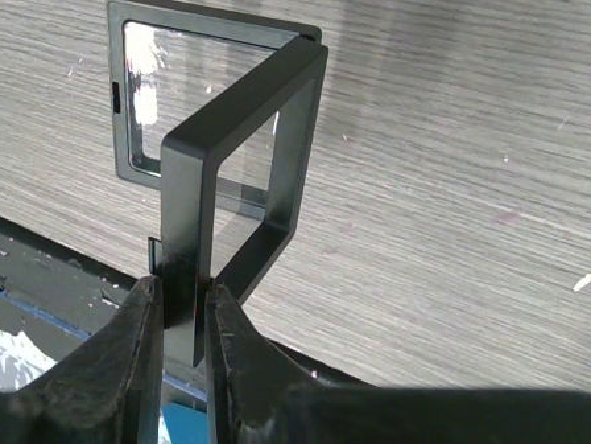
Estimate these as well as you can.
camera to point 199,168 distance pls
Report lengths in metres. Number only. 0.112
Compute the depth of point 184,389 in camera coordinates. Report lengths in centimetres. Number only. 35.6
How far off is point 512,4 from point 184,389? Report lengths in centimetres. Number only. 27.7
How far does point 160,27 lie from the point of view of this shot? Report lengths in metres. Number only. 0.175
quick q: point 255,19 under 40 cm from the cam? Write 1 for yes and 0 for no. 1
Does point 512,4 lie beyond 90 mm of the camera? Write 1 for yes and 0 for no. 1
